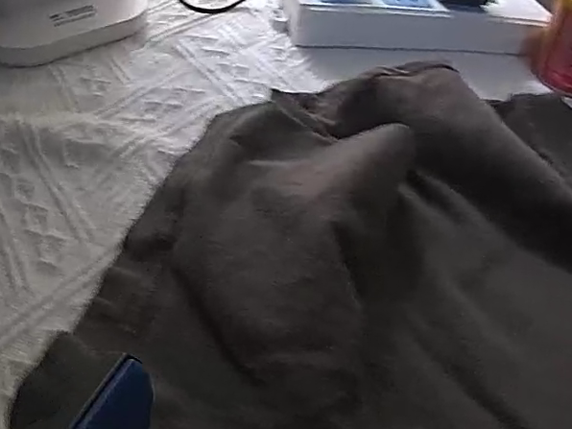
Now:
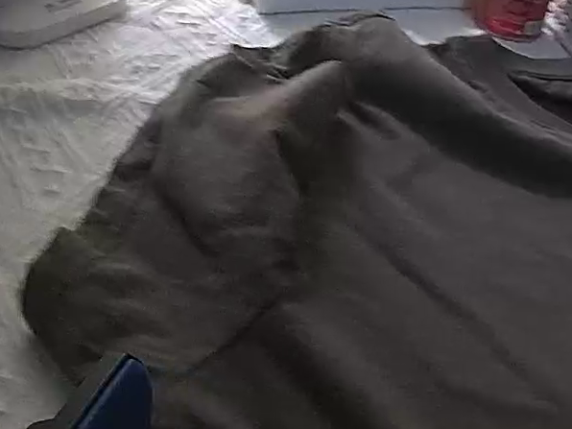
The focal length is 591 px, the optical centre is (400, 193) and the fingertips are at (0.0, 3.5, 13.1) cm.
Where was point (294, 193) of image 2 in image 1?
[356, 306]
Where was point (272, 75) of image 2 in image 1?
[319, 132]
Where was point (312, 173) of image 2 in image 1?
[369, 266]
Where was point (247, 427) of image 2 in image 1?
out of view
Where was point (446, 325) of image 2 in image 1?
out of view
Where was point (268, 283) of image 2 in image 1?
out of view
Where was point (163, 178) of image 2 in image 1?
[190, 267]
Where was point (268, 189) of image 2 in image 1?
[328, 304]
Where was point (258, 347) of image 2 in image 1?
out of view
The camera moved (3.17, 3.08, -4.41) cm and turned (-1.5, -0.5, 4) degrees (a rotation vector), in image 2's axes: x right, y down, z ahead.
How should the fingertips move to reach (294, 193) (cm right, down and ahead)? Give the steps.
Same point in image 1: (356, 306)
Lens distortion: small
With the camera's turn undone = (356, 306) rotated by (1.5, 0.5, -4) degrees = (369, 293)
Shift in y = 293 - 193 = 100 px
Pixels from centre = 293 - 193 = 100 px
Depth = (focal length * move down - pixels from centre * move ahead) / shift = (591 * 3.08 - 100 * (-4.41)) / 100 = (1820.28 - (-441)) / 100 = 2261.28 / 100 = 22.6 cm
Right of the camera = (x - centre x) * depth / focal length = (294 - 400) * 22.6 / 591 = -4.1 cm
Down from the camera = (y - centre y) * depth / focal length = (193 - 193) * 22.6 / 591 = 0.0 cm
Offset = (right, down, depth) - fingertips = (-4.1, 0.0, 22.6) - (0.0, 3.5, 13.1) = (-4.1, -3.5, 9.5) cm
Is that point where the fingertips would close? no
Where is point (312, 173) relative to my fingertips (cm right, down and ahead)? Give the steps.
Same point in image 1: (369, 266)
Lens distortion: small
With the camera's turn undone = (369, 266) rotated by (1.5, 0.5, -4) degrees = (379, 252)
Shift in y = 252 - 173 = 79 px
Pixels from centre = 252 - 193 = 59 px
Depth = (focal length * move down - pixels from centre * move ahead) / shift = (591 * 3.08 - 59 * (-4.41)) / 79 = (1820.28 - (-260.19)) / 79 = 2080.47 / 79 = 26.3 cm
Right of the camera = (x - centre x) * depth / focal length = (312 - 400) * 26.3 / 591 = -3.9 cm
Down from the camera = (y - centre y) * depth / focal length = (173 - 193) * 26.3 / 591 = -0.9 cm
Offset = (right, down, depth) - fingertips = (-3.9, -0.9, 26.3) - (0.0, 3.5, 13.1) = (-3.9, -4.4, 13.2) cm
Is that point where the fingertips would close? no
